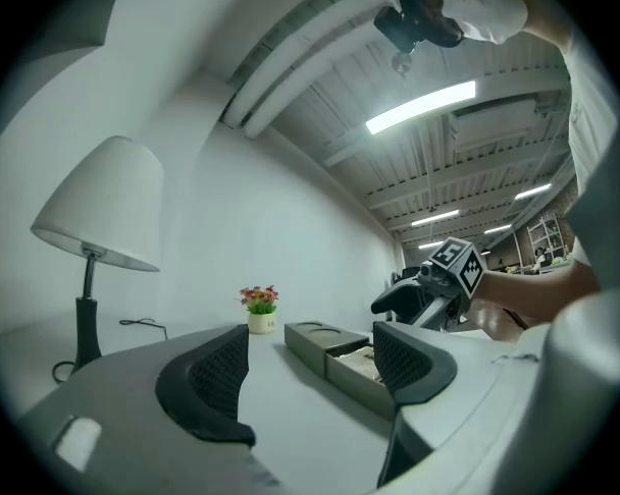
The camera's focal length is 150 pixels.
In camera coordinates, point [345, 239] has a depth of 226.7 cm.
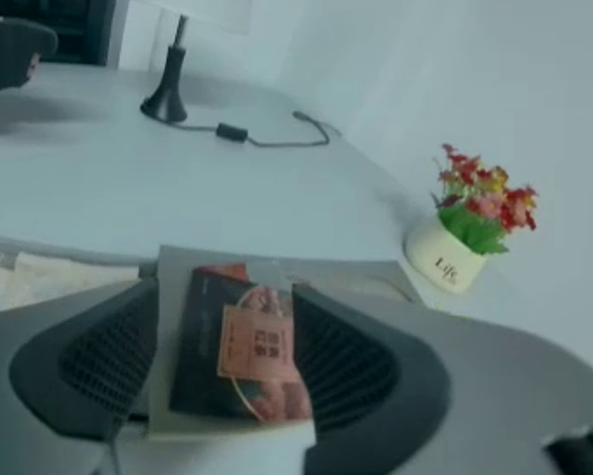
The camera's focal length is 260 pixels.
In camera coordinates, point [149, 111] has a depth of 39.3 cm.
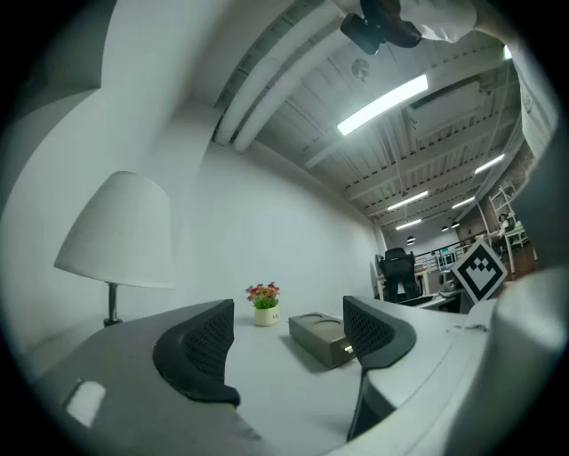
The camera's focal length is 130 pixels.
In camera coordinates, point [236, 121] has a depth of 111.1 cm.
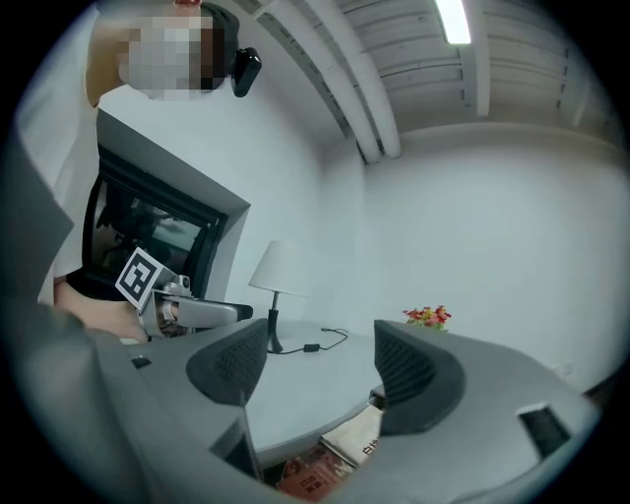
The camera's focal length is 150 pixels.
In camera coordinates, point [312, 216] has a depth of 124.2 cm.
